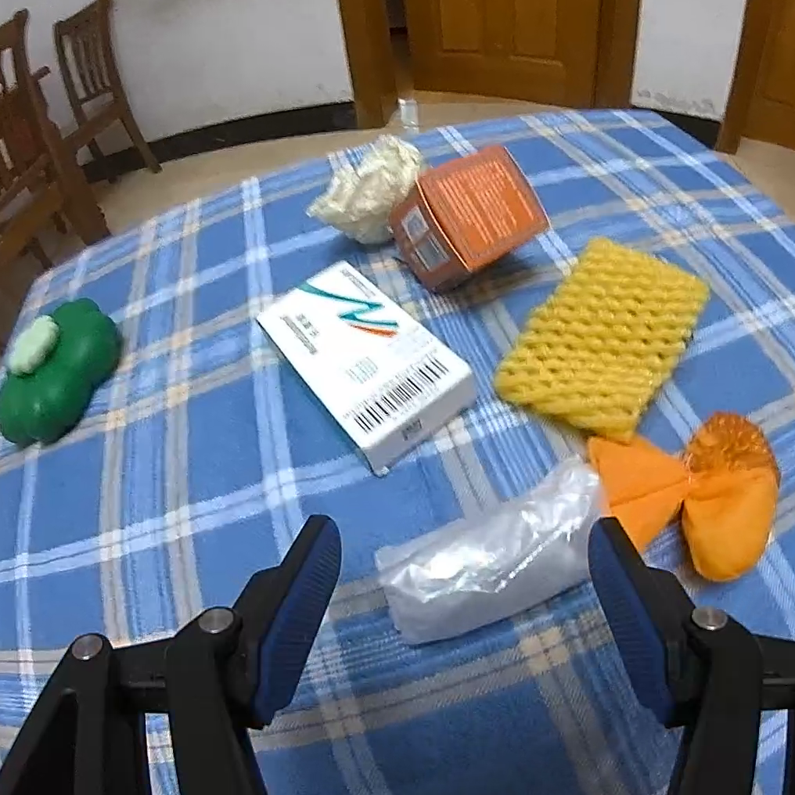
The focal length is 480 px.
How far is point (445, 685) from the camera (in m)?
0.128
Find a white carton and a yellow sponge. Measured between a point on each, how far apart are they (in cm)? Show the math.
White carton: at (386, 379), depth ≈ 17.0 cm
Yellow sponge: at (591, 357), depth ≈ 17.6 cm
Gap across the image ≈ 7.5 cm
Depth gap = 17.6 − 17.0 = 0.6 cm
Total distance = √(gap across the image² + depth gap²) = √(7.5² + 0.6²) = 7.5 cm
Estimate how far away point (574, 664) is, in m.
0.130
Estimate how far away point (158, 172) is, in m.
1.613
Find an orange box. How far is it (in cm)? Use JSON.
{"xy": [473, 209], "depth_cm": 18.4}
